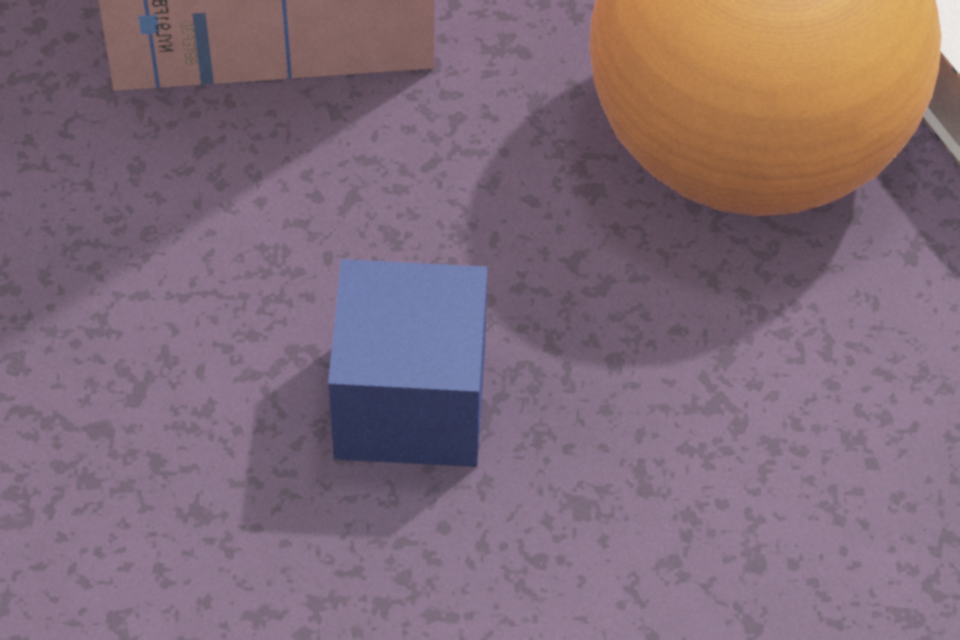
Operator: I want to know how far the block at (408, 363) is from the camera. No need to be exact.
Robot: Around 45 centimetres.
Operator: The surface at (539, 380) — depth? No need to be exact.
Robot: Maybe 48 centimetres.
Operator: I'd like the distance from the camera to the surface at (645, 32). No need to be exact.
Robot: Roughly 46 centimetres.
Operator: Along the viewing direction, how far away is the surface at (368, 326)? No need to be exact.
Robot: Around 45 centimetres.
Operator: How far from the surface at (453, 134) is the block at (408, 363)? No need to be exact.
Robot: It comes to 7 centimetres.
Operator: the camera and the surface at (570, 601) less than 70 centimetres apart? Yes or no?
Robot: Yes
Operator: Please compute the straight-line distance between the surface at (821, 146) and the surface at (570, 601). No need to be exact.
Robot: It comes to 9 centimetres.
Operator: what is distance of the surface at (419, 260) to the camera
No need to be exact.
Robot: Looks like 49 centimetres.
